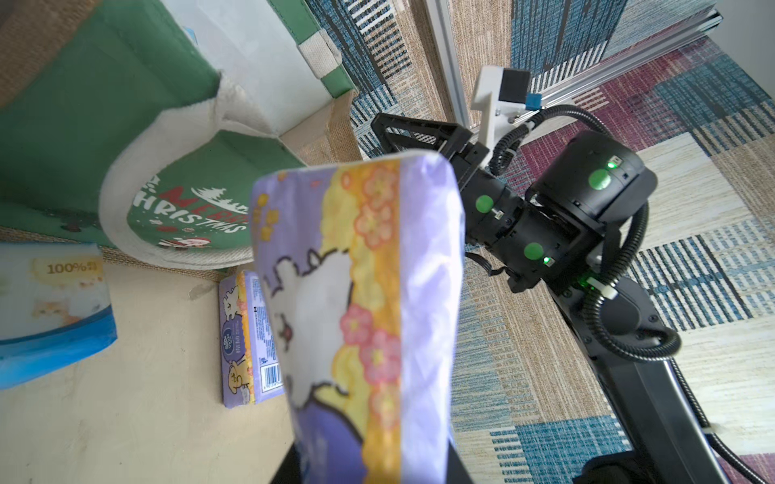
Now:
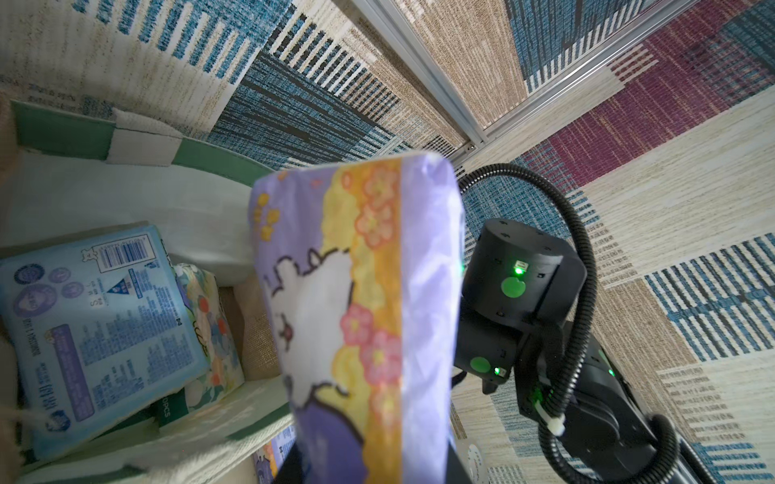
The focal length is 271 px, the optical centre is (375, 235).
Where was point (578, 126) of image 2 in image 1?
[545, 141]
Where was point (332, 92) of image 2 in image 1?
[359, 27]
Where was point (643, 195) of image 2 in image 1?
hidden
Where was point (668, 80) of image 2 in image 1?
[614, 117]
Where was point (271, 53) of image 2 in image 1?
out of view
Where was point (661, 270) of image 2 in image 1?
hidden
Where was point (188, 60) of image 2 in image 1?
out of view
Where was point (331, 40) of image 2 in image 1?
out of view
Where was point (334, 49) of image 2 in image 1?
out of view
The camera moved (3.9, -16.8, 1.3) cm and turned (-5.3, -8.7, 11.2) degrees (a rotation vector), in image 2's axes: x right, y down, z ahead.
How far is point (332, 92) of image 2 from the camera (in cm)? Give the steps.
Match in image 1: (359, 27)
Lens distortion: small, but non-square pixels can throw off triangulation
Depth: about 44.0 cm
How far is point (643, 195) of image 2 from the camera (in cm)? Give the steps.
Match in image 1: hidden, so can't triangulate
Depth: about 54.4 cm
